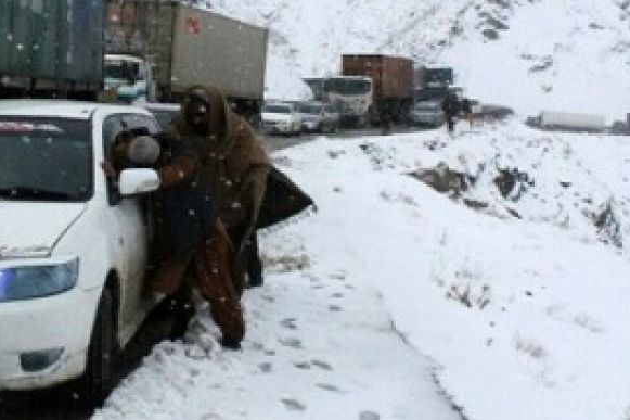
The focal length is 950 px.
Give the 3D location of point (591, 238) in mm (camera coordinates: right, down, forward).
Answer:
(5930, 581, 22016)

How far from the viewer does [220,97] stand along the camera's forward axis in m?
6.26

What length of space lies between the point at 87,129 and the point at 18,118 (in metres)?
0.45

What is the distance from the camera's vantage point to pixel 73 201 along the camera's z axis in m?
5.19

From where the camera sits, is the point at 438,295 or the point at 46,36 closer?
the point at 438,295

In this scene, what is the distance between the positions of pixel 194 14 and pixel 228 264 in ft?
80.9

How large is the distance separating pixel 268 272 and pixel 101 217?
12.9 ft

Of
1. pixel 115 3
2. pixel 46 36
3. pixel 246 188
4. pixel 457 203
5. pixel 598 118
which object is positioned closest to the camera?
pixel 246 188

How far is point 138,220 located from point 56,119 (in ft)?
2.74

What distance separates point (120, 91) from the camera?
74.8 feet

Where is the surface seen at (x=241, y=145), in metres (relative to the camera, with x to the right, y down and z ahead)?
(-0.52, -0.45, 6.63)

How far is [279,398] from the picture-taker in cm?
541

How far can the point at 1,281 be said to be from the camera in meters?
4.38

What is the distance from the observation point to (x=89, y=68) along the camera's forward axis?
51.1ft

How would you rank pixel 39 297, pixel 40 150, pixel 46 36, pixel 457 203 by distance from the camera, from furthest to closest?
pixel 457 203 > pixel 46 36 > pixel 40 150 > pixel 39 297

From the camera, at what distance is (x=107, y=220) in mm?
5279

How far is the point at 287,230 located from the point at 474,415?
6410mm

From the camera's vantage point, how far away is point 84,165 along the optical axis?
18.1ft

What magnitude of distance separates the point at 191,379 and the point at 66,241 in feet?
4.38

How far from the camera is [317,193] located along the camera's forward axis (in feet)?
49.6

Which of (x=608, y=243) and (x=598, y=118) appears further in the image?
(x=598, y=118)

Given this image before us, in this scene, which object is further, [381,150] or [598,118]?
[598,118]

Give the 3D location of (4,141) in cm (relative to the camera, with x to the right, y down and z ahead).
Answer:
(-190, -41, 564)
